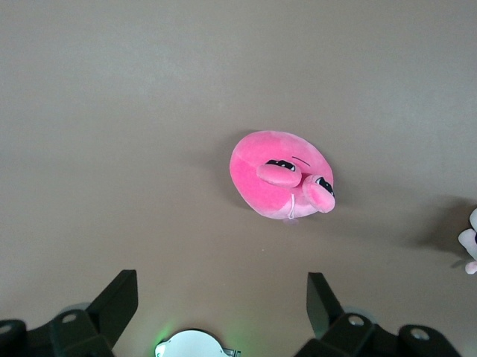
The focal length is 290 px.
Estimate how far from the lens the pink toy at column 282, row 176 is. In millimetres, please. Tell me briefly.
Depth: 408 mm.
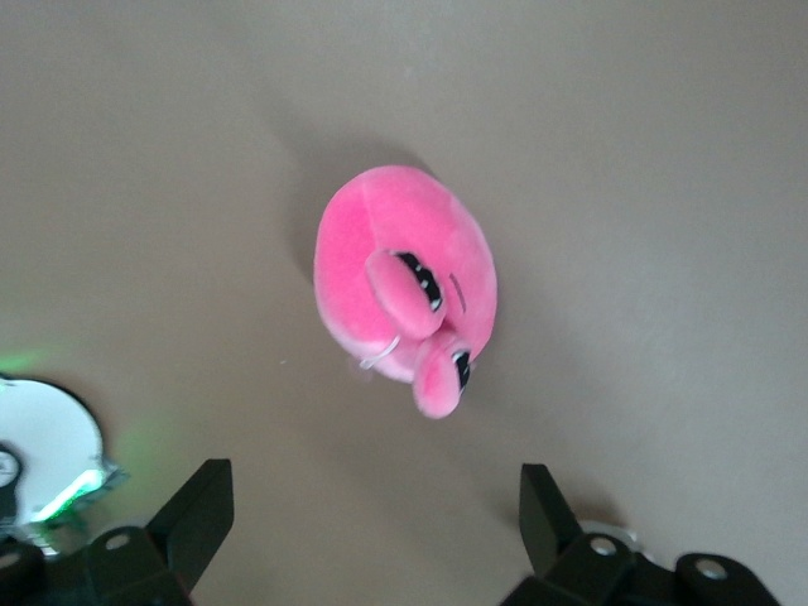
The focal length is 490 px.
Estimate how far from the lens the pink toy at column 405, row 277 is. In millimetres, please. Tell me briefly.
Depth: 315 mm.
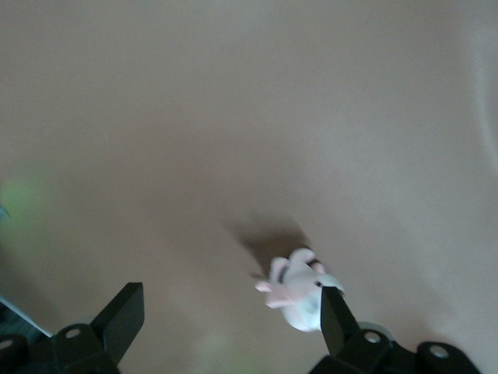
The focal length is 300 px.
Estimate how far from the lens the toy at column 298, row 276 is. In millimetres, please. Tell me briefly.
Depth: 568 mm.
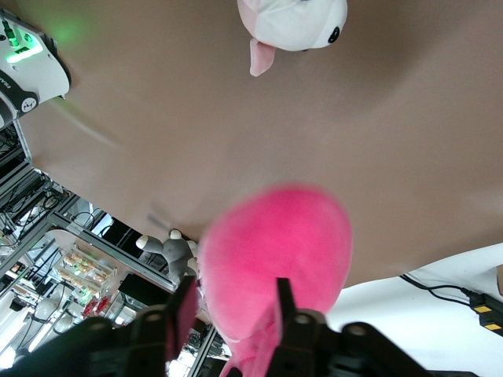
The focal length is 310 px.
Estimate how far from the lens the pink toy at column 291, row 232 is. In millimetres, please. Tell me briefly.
Depth: 176 mm.
